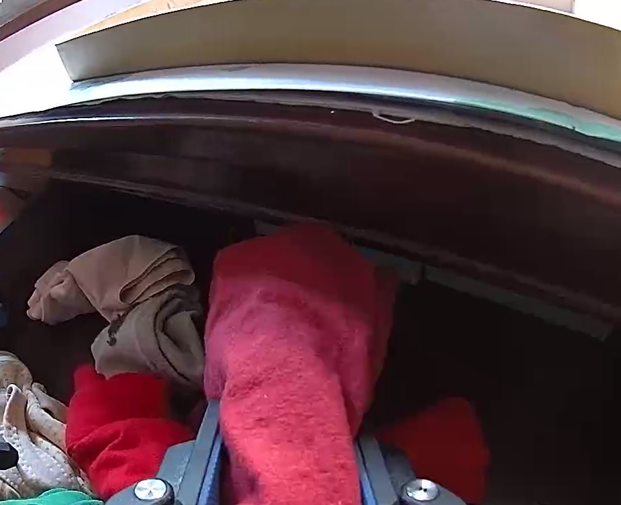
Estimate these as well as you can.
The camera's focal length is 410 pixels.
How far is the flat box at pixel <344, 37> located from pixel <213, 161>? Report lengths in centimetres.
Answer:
6.0 centimeters
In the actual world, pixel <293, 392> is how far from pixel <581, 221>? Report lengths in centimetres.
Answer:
7.9 centimeters
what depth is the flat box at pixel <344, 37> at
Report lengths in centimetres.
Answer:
12.2 centimeters
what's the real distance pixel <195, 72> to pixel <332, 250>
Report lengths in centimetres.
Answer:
8.4 centimeters
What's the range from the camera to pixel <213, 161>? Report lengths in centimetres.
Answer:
12.8 centimeters
